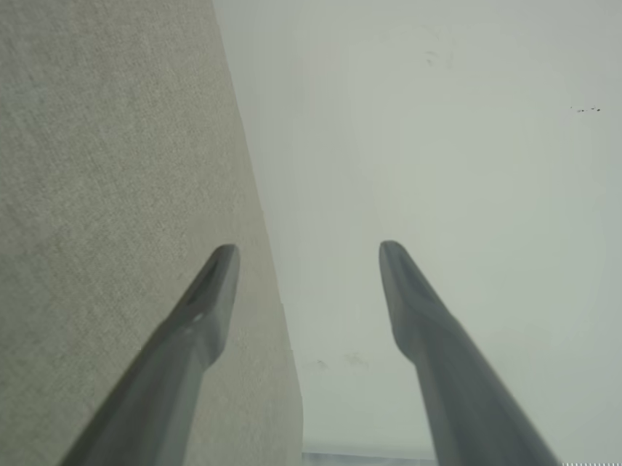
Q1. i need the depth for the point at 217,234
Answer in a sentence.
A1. The depth at the point at 217,234 is 0.31 m.

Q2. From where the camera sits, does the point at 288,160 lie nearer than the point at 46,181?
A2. no

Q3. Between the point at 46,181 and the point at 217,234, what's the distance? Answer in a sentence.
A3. The vector from the point at 46,181 to the point at 217,234 has a length of 0.16 m.

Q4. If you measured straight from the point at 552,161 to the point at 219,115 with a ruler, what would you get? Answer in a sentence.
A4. Taking depth into account, the point at 552,161 and the point at 219,115 are 0.58 m apart.

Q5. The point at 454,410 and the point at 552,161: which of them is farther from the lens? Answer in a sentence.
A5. Given the point at 454,410 and the point at 552,161, the farther one from the lens is the point at 552,161.

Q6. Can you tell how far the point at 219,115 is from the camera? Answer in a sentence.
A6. The depth of the point at 219,115 is 0.32 m.

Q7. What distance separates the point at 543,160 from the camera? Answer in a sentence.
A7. The depth at the point at 543,160 is 0.60 m.

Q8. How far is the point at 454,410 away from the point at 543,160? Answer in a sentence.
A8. The distance of the point at 454,410 from the point at 543,160 is about 0.68 m.

